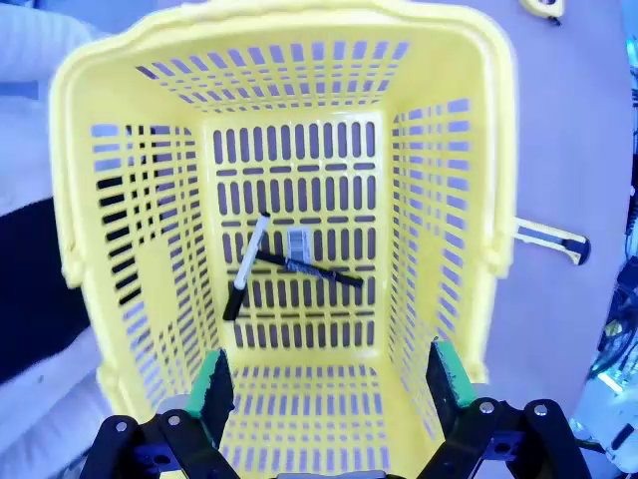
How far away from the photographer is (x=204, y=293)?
0.36m

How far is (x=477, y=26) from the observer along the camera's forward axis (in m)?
0.15

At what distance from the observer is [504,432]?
0.280ft

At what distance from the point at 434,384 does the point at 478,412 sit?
0.04 meters

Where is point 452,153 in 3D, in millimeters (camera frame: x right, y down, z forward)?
(86, -57, 214)

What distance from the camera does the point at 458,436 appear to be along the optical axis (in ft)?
0.27

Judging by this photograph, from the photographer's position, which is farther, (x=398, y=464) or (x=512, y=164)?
(x=398, y=464)

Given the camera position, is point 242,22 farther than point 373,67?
No

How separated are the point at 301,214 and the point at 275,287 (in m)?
0.09

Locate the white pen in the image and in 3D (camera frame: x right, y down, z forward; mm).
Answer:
(244, 271), at (-74, 29, 361)

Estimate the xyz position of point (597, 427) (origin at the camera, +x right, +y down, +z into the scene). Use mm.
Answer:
(582, 383, 511)

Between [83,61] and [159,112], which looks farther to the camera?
[159,112]

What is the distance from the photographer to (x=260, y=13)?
150mm

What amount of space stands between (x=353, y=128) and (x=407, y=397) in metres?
0.27

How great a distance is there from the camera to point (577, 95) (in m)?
0.32

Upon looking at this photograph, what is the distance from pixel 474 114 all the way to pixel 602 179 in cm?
32.3

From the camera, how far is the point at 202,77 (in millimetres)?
215

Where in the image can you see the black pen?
[314,269]

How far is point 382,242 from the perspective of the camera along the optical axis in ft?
1.22
